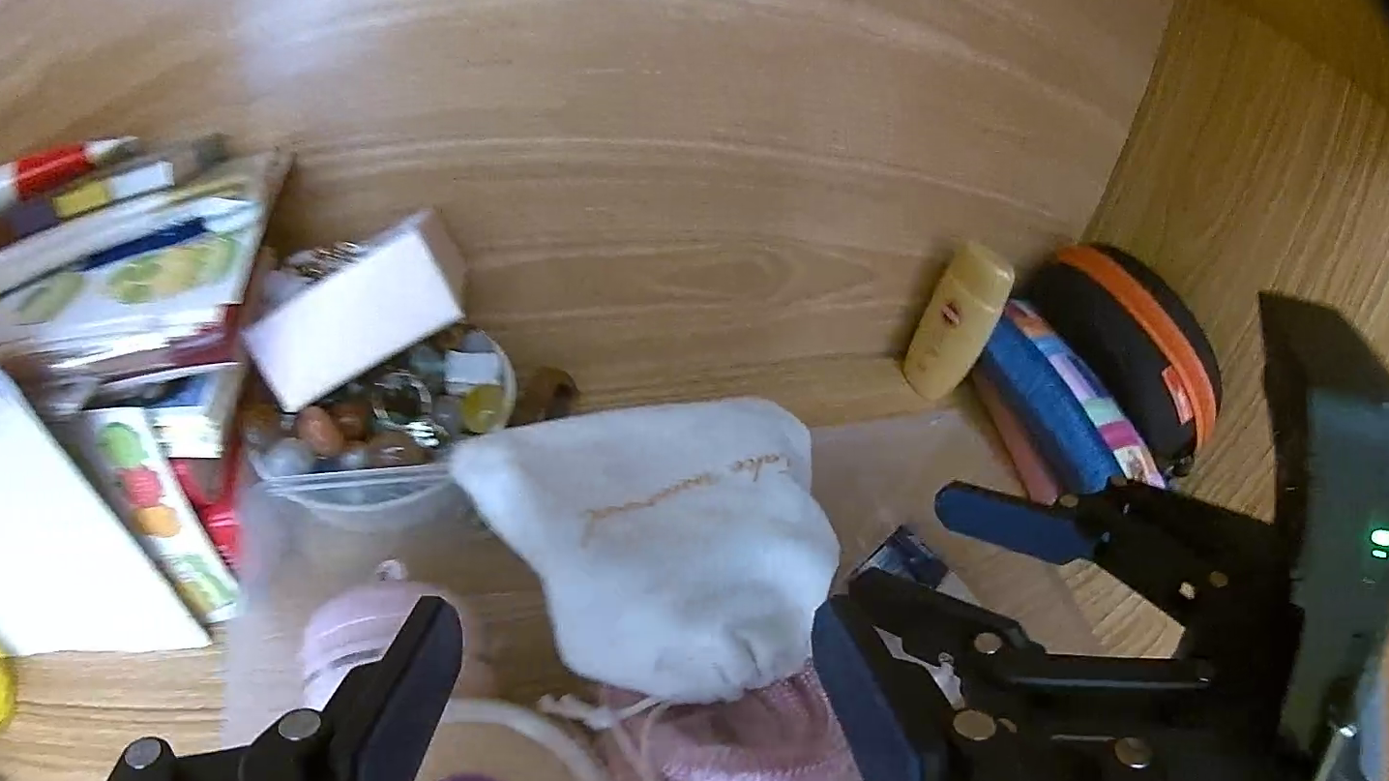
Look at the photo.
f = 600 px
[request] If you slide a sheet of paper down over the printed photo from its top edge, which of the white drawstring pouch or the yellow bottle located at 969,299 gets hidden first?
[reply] the yellow bottle
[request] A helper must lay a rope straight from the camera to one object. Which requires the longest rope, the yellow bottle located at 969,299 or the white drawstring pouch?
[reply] the yellow bottle
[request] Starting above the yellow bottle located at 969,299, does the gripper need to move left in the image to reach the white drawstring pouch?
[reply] yes
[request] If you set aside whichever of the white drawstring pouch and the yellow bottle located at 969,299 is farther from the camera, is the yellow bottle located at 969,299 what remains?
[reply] no
